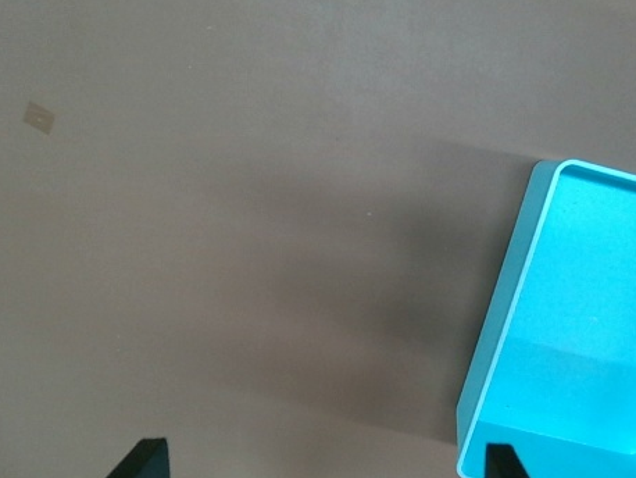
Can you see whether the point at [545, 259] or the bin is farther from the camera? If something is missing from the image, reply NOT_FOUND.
The point at [545, 259].
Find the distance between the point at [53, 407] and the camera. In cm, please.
66.6 centimetres.
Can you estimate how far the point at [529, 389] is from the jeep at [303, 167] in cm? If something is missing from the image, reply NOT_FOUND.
NOT_FOUND
